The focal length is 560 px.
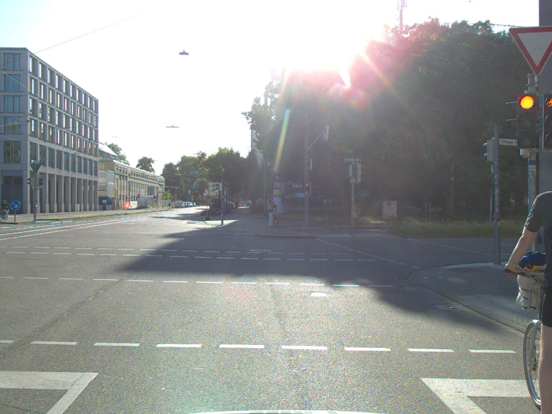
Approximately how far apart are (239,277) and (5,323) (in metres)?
5.76

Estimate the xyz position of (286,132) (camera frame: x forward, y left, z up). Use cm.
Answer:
(5043, -93, 641)

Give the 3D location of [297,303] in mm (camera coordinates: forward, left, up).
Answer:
(9191, -358, -1512)

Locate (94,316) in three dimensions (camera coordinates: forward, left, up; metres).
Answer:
(7.62, 2.50, -1.44)

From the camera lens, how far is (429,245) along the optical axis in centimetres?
2096

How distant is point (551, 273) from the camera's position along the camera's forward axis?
3.83 metres

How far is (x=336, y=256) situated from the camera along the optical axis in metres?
17.4

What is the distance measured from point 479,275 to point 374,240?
1036cm

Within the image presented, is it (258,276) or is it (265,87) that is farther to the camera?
(265,87)

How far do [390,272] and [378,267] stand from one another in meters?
0.87

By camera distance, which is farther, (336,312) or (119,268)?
(119,268)

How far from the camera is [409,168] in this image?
43.6 metres

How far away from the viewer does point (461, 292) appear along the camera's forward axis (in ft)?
34.5

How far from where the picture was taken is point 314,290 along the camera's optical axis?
10577mm

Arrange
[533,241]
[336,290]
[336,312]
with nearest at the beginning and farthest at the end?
[533,241], [336,312], [336,290]

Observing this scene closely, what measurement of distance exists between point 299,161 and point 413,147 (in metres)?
9.60

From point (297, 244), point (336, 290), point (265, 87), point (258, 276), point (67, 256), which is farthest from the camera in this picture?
point (265, 87)

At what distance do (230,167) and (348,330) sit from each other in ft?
234

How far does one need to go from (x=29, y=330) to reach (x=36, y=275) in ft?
17.0

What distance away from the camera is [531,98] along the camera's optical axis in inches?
337

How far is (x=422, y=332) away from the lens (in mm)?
7084

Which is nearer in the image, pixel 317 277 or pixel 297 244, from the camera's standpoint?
pixel 317 277

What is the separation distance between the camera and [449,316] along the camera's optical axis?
833cm
